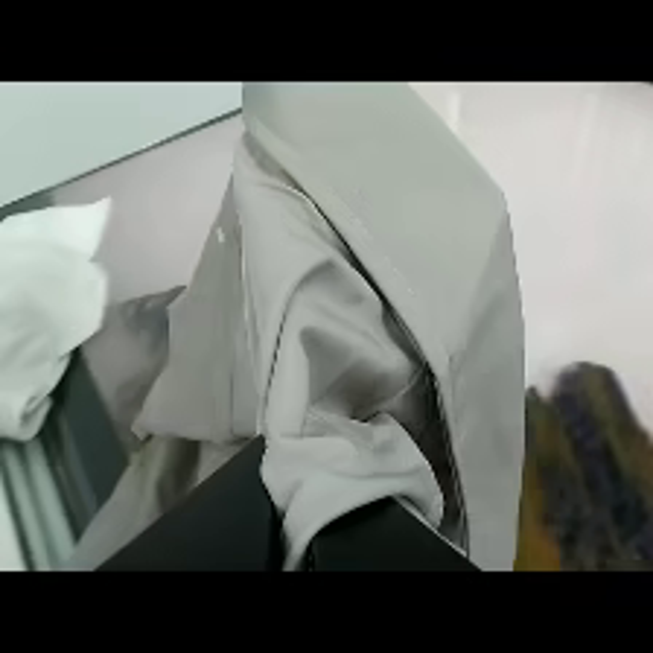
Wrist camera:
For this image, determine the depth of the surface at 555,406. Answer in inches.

24.8 inches

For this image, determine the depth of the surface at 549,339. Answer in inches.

26.6 inches

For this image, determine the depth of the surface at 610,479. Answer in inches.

23.0 inches

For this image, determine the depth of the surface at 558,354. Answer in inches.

26.1 inches

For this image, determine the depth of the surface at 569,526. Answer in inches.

21.9 inches

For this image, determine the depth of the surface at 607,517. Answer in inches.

22.3 inches

